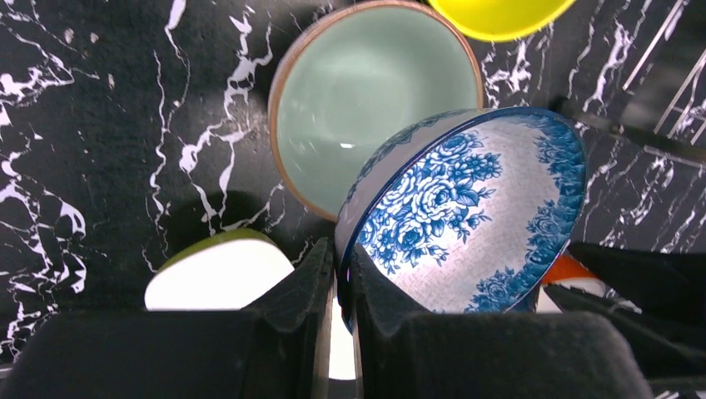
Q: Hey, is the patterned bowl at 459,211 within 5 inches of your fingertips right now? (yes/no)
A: Yes.
